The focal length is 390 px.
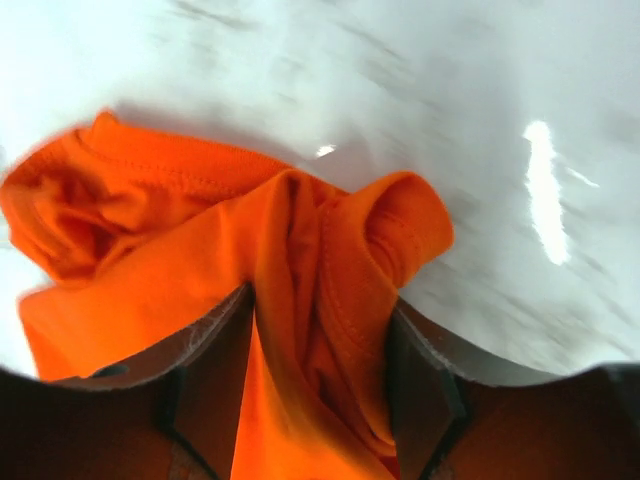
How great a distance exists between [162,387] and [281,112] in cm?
10.7

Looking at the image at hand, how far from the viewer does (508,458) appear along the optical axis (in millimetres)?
53

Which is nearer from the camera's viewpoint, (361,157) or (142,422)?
(142,422)

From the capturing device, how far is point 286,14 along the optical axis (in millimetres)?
130

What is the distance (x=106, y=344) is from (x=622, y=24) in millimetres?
217

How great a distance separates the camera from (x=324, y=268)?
12.4cm

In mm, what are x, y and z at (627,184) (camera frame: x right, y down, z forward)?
(90, -16, 113)

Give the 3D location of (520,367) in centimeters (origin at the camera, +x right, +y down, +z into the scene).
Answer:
(3.9, 2.4, 7.4)

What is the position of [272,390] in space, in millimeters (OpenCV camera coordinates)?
(-15, 48, 124)

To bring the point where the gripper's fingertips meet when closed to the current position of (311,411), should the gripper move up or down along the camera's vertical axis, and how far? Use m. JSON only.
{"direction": "down", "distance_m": 0.031}

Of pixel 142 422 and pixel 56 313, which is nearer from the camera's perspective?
pixel 142 422

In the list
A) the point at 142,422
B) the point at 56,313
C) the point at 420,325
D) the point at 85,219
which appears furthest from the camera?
the point at 56,313

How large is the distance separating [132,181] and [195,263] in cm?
4.4

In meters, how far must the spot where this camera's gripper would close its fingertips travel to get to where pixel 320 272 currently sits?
0.027

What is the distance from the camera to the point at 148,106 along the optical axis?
0.162 metres

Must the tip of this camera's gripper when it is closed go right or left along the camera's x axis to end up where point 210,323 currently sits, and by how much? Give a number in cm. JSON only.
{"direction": "left", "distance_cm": 2.7}

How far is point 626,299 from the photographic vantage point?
123 mm

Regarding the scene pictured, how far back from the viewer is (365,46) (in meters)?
0.125

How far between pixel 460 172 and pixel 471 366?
0.237 ft

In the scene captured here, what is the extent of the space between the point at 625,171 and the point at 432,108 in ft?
0.191

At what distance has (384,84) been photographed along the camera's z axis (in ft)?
0.415

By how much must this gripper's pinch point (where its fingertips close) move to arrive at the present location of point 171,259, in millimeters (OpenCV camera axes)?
(-54, -14, 1)

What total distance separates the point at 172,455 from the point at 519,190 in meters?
0.118

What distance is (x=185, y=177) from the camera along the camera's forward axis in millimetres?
149

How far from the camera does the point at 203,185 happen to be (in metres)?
0.147

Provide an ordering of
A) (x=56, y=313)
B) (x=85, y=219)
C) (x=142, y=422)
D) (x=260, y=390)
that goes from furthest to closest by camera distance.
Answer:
(x=56, y=313) → (x=85, y=219) → (x=260, y=390) → (x=142, y=422)

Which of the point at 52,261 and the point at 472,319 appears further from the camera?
the point at 52,261
